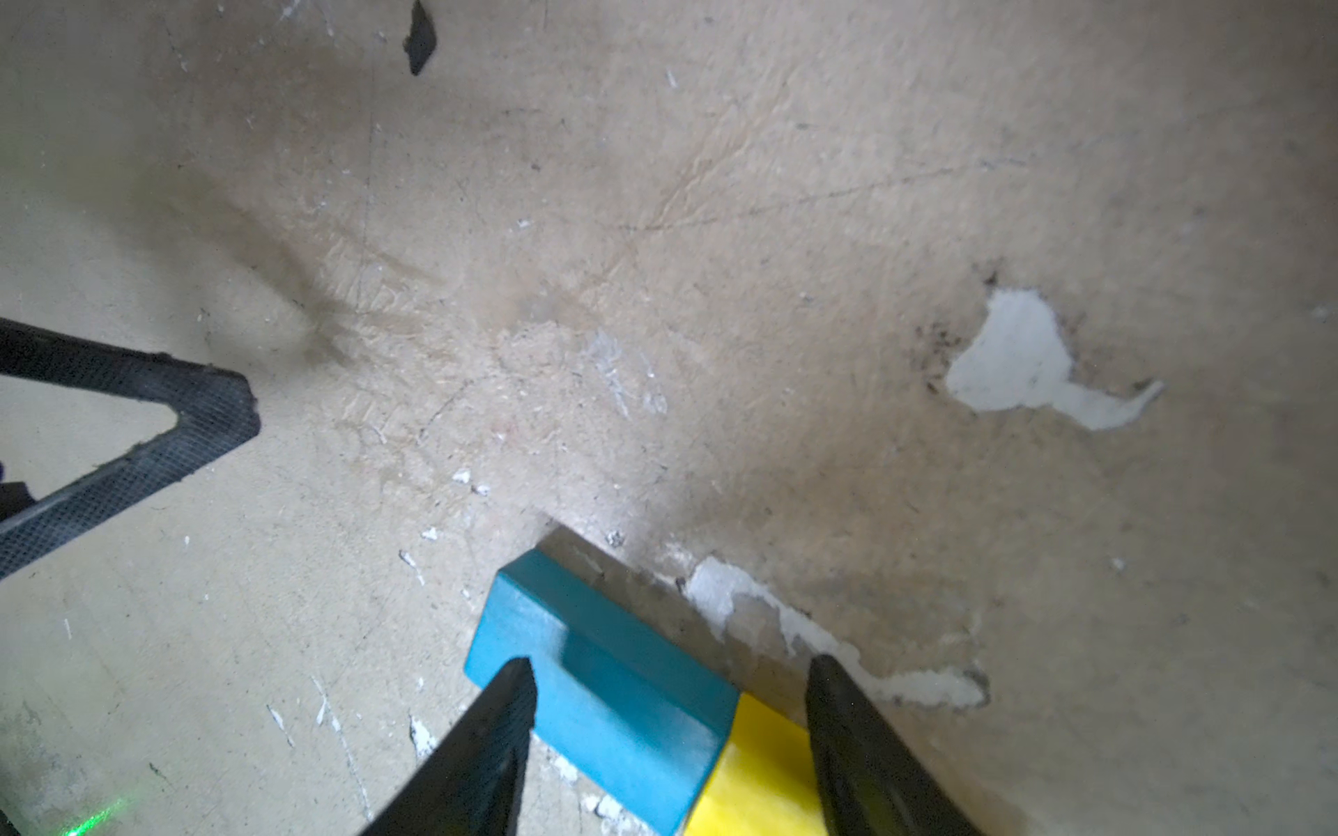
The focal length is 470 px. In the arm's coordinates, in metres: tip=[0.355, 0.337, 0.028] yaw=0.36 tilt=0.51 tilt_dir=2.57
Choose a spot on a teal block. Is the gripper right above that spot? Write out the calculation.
Teal block: at (579, 636)
Going straight down, the gripper lands at: (675, 670)
Gap right in the picture ≈ -0.020 m
Gap up in the picture ≈ 0.006 m
Picture right, in the arm's axes = (cos(yaw), sin(yaw)) = (cos(0.36), sin(0.36)) = (0.936, 0.352)
Picture up, in the arm's axes = (-sin(yaw), cos(yaw)) = (-0.352, 0.936)
Move = gap right × picture right + gap up × picture up = -0.020 × (0.936, 0.352) + 0.006 × (-0.352, 0.936) = (-0.021, -0.001) m
Goal = tip + move = (0.355, 0.337) + (-0.021, -0.001) = (0.334, 0.336) m
Length of the move = √((-0.021)² + (-0.001)²) = 0.021 m
Lined up (within 0.02 m)? 0.021 ≥ 0.02, so no
